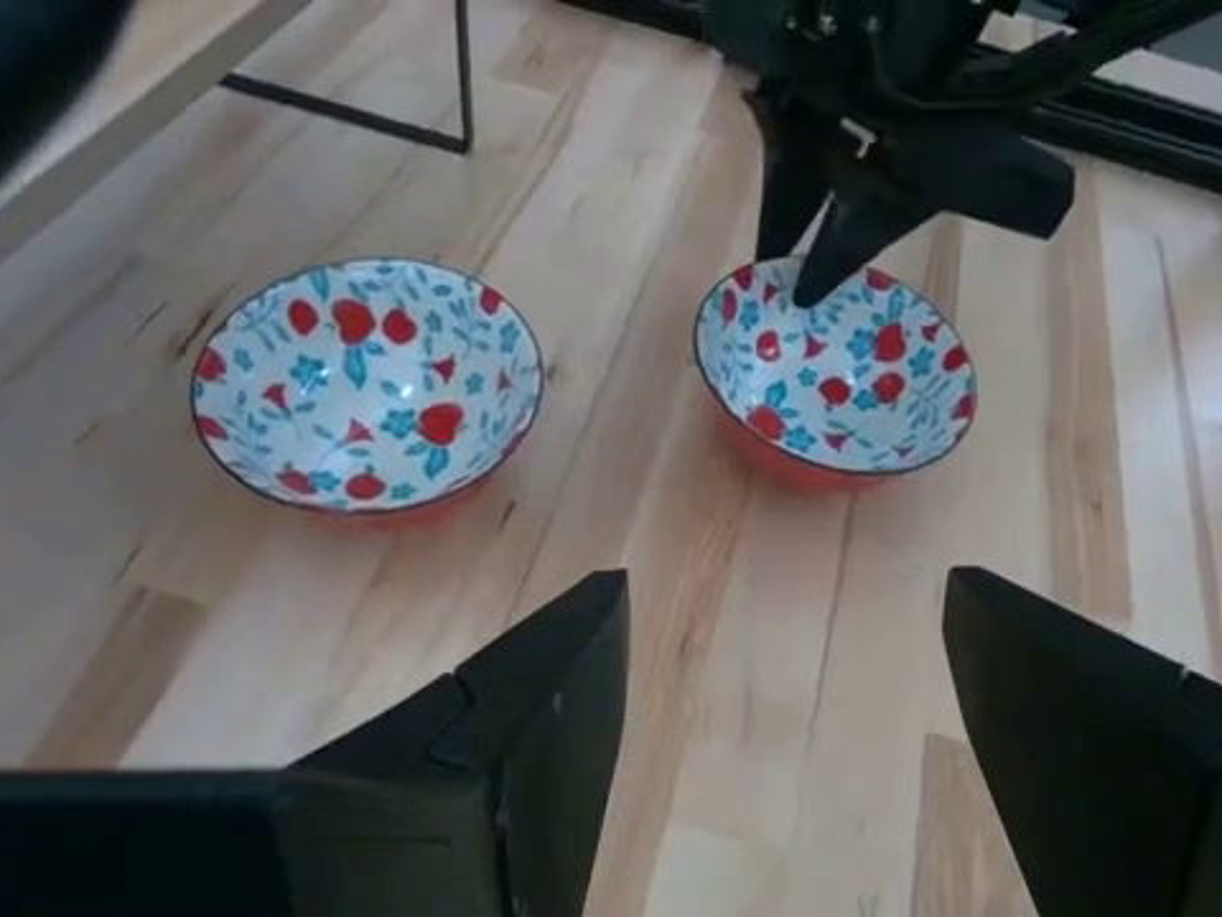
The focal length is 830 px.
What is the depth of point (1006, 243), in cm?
50.2
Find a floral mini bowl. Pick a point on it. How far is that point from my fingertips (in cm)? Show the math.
Where the fingertips would meet: at (797, 611), depth: about 11.0 cm
Floral mini bowl: at (367, 383), depth: about 34.4 cm
Forward = object depth - fingertip depth = 34.4 - 11.0 = 23.4 cm
Right of the fingertips: about -15.8 cm
Down from the fingertips: about -5.4 cm
Straight-line distance = sqrt(forward^2 + right^2 + down^2) = sqrt(23.4^2 + (-15.8)^2 + (-5.4)^2) = 28.7 cm
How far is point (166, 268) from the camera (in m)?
0.379
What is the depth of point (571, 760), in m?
0.078
